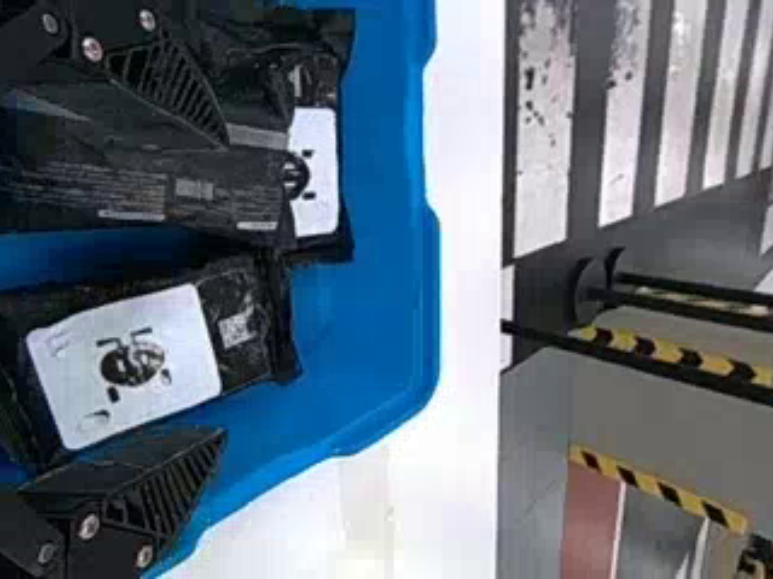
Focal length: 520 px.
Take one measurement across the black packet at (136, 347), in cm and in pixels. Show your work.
True size ≈ 6.4 cm
Edges: (126, 281), (148, 424)
Size in pixels = sqrt((148 - 126)^2 + (424 - 281)^2) = 145 px
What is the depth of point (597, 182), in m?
2.386
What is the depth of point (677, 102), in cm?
297.3
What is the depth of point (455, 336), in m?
0.453
